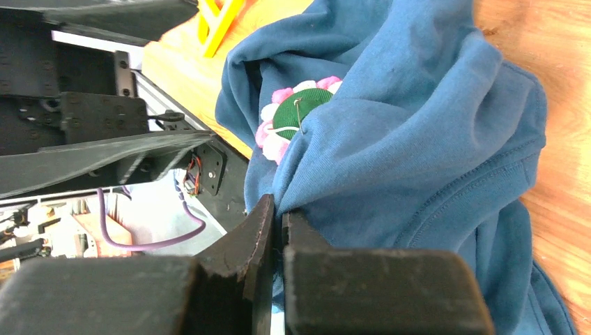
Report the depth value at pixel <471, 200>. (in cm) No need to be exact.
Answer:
Depth: 14 cm.
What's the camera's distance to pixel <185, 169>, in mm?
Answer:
Somewhere near 512 mm.
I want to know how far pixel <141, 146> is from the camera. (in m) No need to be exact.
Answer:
Roughly 0.16 m from the viewpoint.
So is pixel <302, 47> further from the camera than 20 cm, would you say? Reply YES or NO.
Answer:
YES.
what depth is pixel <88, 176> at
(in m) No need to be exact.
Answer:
It's roughly 0.18 m from the lens.
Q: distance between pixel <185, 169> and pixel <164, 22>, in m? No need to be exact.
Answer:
0.37 m
